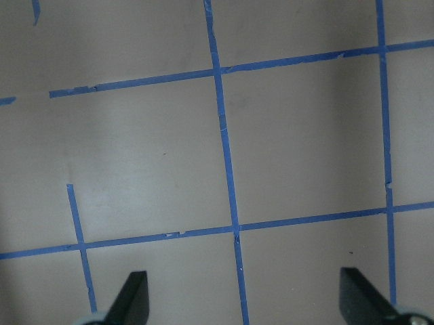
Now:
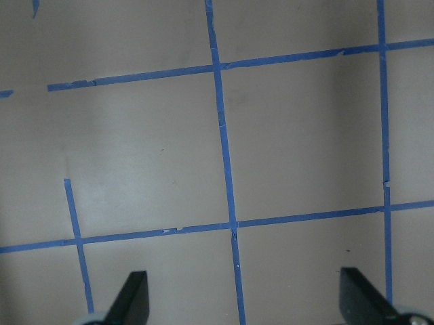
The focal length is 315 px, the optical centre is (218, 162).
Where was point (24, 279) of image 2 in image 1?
[28, 285]
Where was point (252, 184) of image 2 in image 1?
[254, 187]
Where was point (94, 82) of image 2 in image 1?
[95, 88]
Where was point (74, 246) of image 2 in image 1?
[78, 251]
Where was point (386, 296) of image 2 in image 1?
[388, 296]
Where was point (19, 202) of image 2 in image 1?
[22, 208]
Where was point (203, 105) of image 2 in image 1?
[204, 110]
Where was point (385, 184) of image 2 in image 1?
[387, 186]
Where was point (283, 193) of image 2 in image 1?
[285, 196]
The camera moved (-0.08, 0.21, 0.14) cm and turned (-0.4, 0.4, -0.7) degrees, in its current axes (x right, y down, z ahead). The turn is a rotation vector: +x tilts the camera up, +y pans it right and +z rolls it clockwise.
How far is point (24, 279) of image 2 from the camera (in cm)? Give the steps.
In image 1: (28, 285)
Lens distortion: small
With the camera's turn undone = (28, 285) rotated by (0.4, -0.4, 0.7) degrees = (24, 281)
Shift in y = 281 - 279 = 2 px, too small to triangulate
Estimated depth ~ 51.2 cm
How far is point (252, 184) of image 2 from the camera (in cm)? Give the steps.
In image 1: (254, 187)
Lens distortion: small
With the camera's turn undone = (254, 187) rotated by (0.4, -0.4, 0.7) degrees = (251, 185)
Shift in x = 251 - 252 = -1 px, too small to triangulate
Estimated depth ~ 48.3 cm
